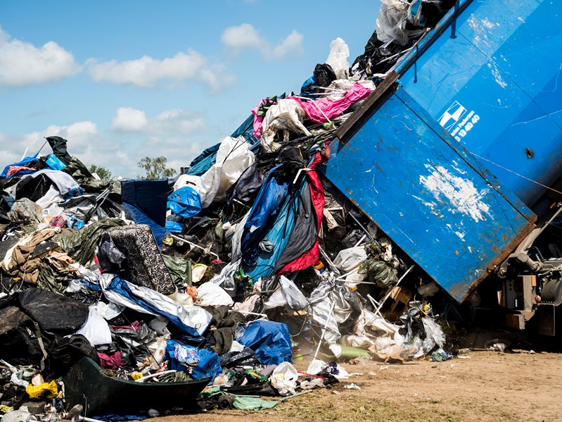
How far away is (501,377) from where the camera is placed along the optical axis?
206 inches

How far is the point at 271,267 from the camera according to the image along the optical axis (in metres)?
6.31

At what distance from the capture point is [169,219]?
23.8 feet

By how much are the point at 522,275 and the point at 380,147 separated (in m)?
1.89

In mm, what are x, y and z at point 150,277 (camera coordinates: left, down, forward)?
(1207, 618, 5780)

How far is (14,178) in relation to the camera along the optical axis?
26.3 feet

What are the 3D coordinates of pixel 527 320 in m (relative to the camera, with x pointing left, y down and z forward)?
(-2.47, 1.10, 6.03)

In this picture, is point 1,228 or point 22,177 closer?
point 1,228

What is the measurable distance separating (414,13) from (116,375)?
512cm

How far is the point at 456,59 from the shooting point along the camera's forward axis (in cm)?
598

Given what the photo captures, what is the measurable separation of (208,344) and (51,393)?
135 centimetres

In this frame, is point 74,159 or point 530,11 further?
point 74,159

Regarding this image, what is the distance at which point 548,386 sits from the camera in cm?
490

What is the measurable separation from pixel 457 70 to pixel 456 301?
2.31m

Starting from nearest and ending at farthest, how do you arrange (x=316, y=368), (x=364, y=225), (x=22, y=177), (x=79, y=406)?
(x=79, y=406)
(x=316, y=368)
(x=364, y=225)
(x=22, y=177)

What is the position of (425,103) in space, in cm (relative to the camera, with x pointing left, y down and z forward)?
(-142, -105, 598)

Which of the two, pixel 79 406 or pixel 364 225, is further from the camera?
pixel 364 225

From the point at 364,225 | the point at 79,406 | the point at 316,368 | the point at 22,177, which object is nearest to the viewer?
the point at 79,406

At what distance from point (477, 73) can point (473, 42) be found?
1.03 feet

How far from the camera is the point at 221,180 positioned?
726cm

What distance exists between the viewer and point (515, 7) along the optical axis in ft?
19.4

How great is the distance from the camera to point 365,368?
5.71m

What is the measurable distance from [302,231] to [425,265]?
1.29m
